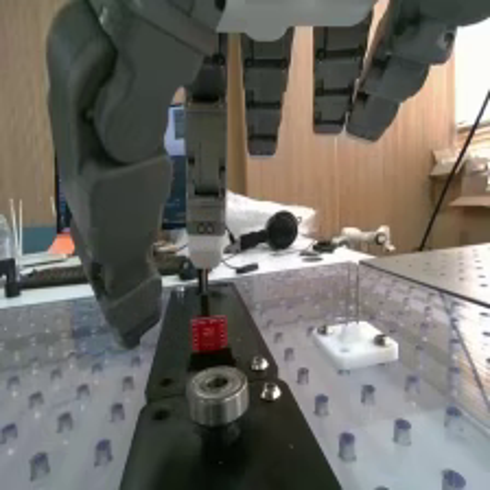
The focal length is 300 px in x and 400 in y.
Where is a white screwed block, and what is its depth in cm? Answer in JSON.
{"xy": [355, 344], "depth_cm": 17.7}
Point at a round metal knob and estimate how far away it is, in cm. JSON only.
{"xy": [217, 394], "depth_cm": 10.9}
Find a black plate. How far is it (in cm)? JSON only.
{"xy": [257, 421], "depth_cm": 12.1}
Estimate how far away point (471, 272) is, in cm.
32.5
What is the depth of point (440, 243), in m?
2.906
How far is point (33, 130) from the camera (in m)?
2.447
